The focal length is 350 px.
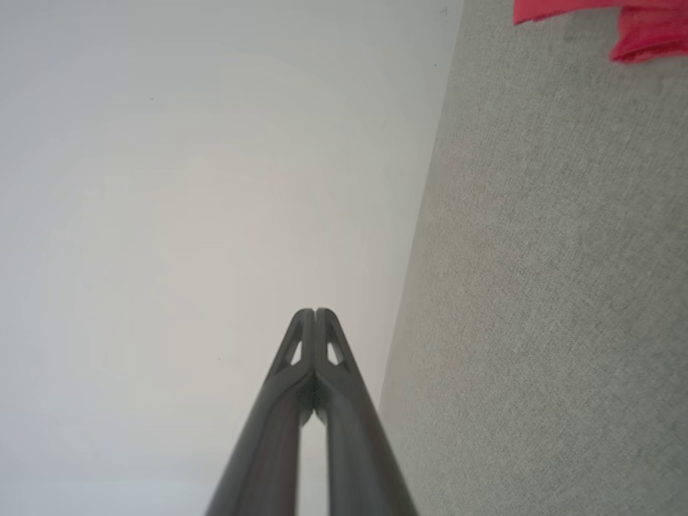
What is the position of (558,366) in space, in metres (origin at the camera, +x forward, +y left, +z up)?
(0.182, -0.105, -0.053)

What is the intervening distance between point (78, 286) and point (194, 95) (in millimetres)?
413

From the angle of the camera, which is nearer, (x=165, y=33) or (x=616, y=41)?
(x=616, y=41)

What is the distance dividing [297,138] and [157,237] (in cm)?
29.7

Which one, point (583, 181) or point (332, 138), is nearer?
point (583, 181)

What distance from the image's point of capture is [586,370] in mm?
166

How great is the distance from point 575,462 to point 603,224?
111mm

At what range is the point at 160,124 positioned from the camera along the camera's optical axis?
0.51 meters

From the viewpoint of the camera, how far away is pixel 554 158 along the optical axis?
18.6 cm

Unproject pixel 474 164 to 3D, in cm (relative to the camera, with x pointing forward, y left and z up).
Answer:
(26.7, -9.5, 6.8)

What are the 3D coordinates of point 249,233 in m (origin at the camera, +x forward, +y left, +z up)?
(0.614, 0.167, 0.044)

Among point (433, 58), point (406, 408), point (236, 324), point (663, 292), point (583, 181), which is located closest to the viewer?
point (663, 292)

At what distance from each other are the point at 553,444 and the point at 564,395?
28 mm

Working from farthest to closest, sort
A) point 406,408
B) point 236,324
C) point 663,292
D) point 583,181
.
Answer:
point 236,324
point 406,408
point 583,181
point 663,292

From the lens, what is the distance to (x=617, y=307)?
15.1 cm

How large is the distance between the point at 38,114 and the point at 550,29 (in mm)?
631

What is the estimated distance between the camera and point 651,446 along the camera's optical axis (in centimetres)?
13.7

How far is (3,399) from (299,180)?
83.2 centimetres

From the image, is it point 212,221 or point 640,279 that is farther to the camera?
point 212,221

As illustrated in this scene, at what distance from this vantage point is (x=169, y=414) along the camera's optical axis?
2.613ft

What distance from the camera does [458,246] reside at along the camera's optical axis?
11.34 inches

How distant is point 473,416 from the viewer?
0.26 m

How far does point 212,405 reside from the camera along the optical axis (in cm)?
80.0
